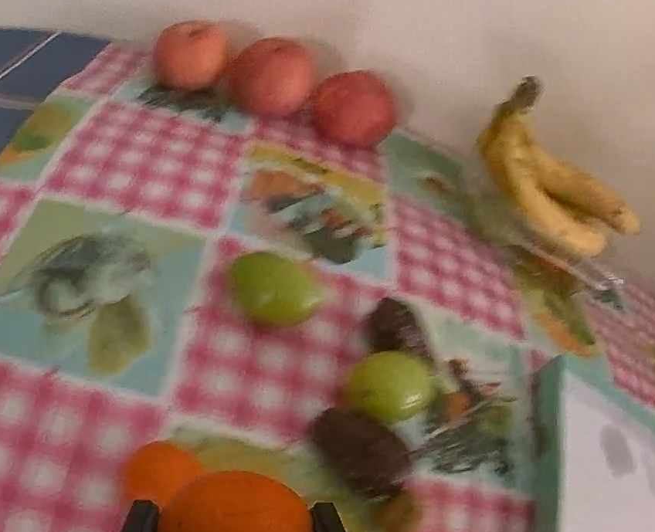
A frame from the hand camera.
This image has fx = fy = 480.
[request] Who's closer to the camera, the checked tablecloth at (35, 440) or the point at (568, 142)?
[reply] checked tablecloth at (35, 440)
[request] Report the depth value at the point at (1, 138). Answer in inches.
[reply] 11.4
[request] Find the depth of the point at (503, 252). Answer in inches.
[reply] 17.2
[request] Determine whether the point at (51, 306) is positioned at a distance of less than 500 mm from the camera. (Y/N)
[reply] Y
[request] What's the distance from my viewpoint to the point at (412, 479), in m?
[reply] 0.242
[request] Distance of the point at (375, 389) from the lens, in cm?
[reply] 23.4
